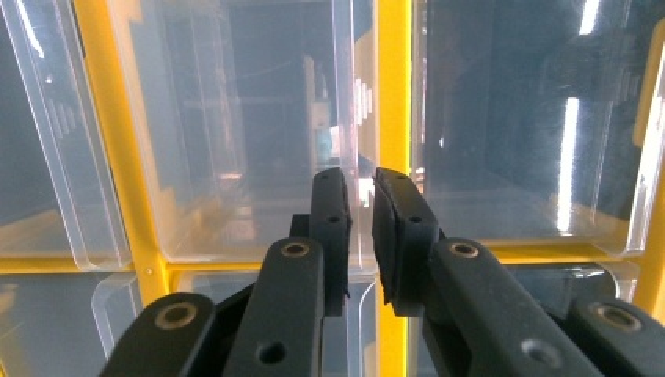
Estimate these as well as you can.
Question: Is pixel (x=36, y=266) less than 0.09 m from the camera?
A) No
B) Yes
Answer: A) No

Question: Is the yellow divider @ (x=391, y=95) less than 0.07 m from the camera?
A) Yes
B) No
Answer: B) No

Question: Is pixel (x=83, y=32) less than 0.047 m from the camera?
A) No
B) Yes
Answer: A) No

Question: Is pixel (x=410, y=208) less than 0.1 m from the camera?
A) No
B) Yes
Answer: B) Yes

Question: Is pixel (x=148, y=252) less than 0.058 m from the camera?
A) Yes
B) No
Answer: B) No

